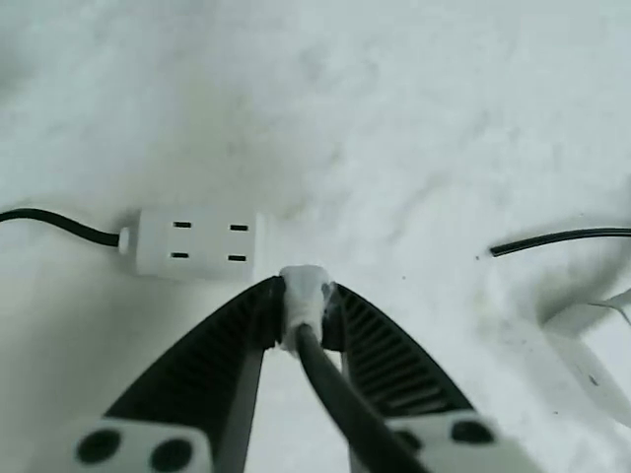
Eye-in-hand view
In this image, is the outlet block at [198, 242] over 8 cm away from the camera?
Yep.
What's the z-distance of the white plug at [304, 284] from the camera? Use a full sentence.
In this image, the depth of the white plug at [304, 284] is roughly 12.4 cm.
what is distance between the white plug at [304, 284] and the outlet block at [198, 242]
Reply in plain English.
Straight-line distance, the white plug at [304, 284] to the outlet block at [198, 242]: 8.7 cm.
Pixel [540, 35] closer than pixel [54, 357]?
Nope.
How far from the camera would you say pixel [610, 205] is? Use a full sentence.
Seen from the camera, pixel [610, 205] lies at a depth of 21.0 cm.
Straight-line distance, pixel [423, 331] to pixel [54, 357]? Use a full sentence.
The actual distance between pixel [423, 331] and pixel [54, 357] is close to 15.5 cm.
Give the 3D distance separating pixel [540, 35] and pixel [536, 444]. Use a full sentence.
The segment joining pixel [540, 35] and pixel [536, 444] has a length of 19.2 cm.
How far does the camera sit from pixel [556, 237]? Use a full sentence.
Along the camera's viewing axis, pixel [556, 237] is 20.4 cm out.
